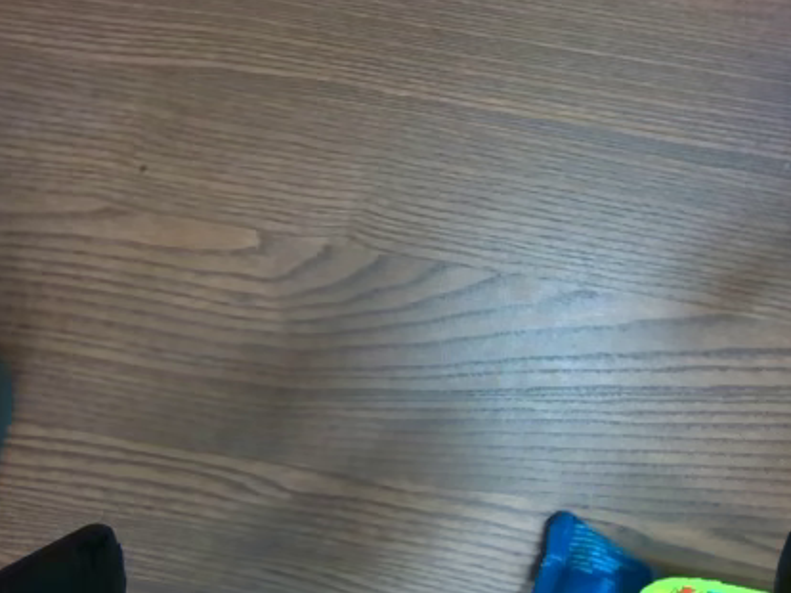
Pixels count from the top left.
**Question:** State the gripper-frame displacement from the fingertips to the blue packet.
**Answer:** 7.5 cm to the right, then 17.2 cm down, then 15.6 cm forward

